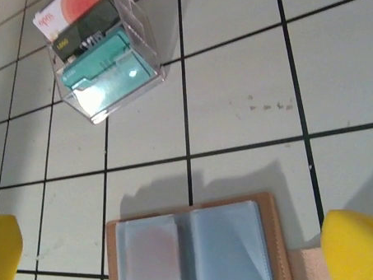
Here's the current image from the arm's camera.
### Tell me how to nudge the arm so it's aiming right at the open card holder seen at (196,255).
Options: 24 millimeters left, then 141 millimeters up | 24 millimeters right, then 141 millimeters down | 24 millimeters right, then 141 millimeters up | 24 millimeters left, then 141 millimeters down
24 millimeters right, then 141 millimeters down

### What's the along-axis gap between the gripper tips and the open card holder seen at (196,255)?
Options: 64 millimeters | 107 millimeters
107 millimeters

